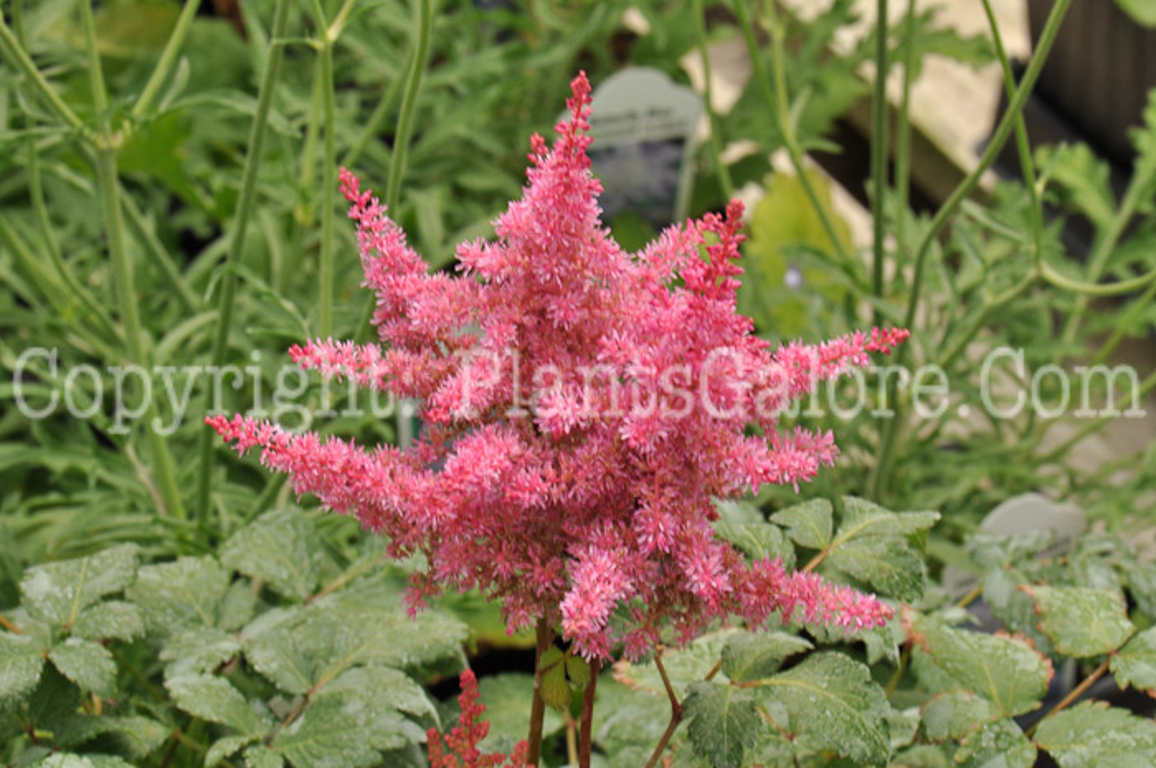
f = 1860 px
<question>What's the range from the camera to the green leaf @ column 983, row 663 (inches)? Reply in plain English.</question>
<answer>The green leaf @ column 983, row 663 has a depth from the camera of 25.0 in.</answer>
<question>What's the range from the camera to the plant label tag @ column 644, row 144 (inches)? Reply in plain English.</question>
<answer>The plant label tag @ column 644, row 144 has a depth from the camera of 36.6 in.</answer>
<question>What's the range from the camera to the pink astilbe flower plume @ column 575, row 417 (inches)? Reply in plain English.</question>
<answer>The pink astilbe flower plume @ column 575, row 417 has a depth from the camera of 21.2 in.</answer>
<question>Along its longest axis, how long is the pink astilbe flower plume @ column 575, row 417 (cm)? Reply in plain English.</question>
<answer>From one end to the other, the pink astilbe flower plume @ column 575, row 417 is roughly 19.0 cm.</answer>
